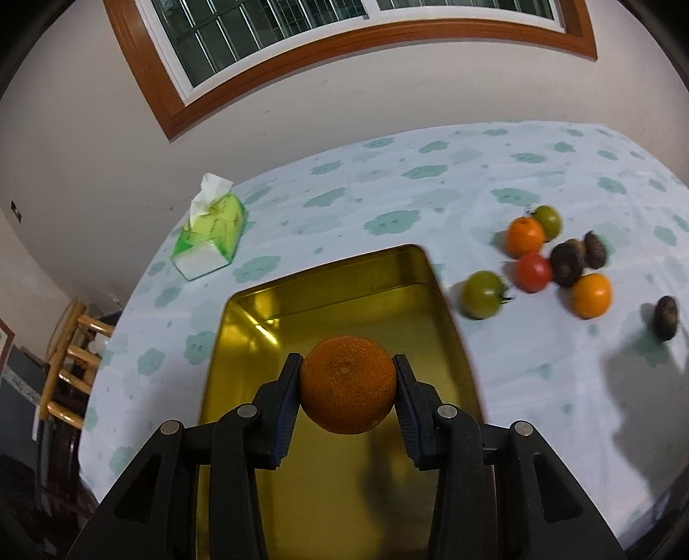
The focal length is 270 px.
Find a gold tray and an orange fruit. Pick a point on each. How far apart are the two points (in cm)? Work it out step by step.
Gold tray: at (343, 496), depth ≈ 13.7 cm
Orange fruit: at (348, 376), depth ≈ 9.1 cm
Offset in the image plane ≈ 10.5 cm
Depth offset = 13.7 − 9.1 = 4.6 cm
Distance = √(offset in the image plane² + depth offset²) = √(10.5² + 4.6²) = 11.5 cm
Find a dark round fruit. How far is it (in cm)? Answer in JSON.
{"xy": [565, 259], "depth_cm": 16.4}
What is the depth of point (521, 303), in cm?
18.5
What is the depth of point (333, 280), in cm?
21.9
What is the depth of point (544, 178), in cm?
27.4
